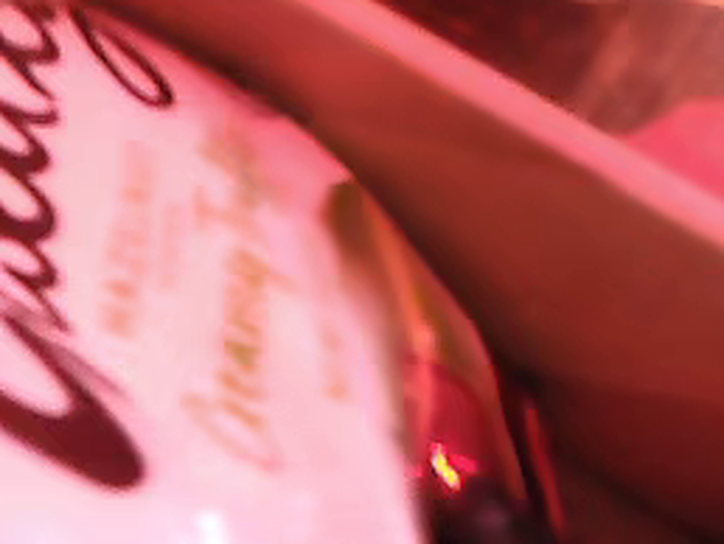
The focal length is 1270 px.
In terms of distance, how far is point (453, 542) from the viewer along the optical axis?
0.115 metres

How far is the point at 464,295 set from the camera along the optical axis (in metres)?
0.169

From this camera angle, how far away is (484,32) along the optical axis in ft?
0.726

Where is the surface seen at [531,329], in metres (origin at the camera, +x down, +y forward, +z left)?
(0.008, 0.169, -0.022)

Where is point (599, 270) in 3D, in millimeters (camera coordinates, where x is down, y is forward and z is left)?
(0, 152, -28)

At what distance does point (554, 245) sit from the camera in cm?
15.1

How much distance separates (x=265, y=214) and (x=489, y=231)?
4.1 centimetres

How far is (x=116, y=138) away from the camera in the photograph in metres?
0.116

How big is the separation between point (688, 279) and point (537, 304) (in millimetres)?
23

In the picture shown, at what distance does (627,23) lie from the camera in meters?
0.233

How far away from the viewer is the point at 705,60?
236 mm

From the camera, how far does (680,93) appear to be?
0.231 m

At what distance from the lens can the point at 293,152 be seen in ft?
0.442

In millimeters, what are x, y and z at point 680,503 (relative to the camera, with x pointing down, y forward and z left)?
(34, 193, -47)
